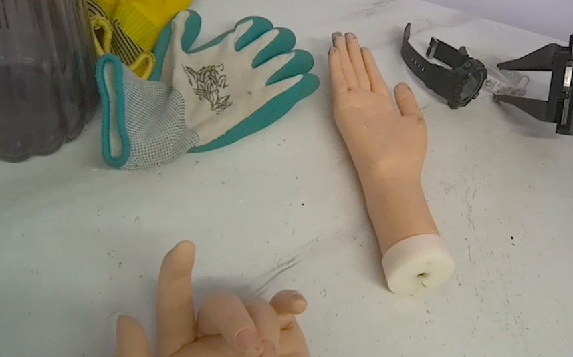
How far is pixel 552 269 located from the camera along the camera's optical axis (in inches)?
15.18

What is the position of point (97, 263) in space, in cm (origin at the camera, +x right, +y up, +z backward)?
(-10.5, -4.5, -27.9)

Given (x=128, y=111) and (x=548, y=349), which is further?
(x=548, y=349)

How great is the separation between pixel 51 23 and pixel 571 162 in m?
0.529

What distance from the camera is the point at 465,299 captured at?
0.337 metres

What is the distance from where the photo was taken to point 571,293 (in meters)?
0.374

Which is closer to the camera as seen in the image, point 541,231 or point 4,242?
point 4,242

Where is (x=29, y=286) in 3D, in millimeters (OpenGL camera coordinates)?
(-132, -53, -263)

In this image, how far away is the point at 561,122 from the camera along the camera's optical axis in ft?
1.449

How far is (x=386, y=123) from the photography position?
0.383 metres

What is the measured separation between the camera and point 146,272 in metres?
0.283

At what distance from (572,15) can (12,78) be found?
2.678ft

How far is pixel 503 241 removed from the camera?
38.6 cm

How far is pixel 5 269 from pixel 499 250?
13.94 inches

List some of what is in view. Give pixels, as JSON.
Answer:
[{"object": "thin clear band", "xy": [510, 86]}]

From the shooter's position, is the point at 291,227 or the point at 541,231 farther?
the point at 541,231

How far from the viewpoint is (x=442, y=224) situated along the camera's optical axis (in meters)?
0.375

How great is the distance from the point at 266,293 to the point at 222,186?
81 mm
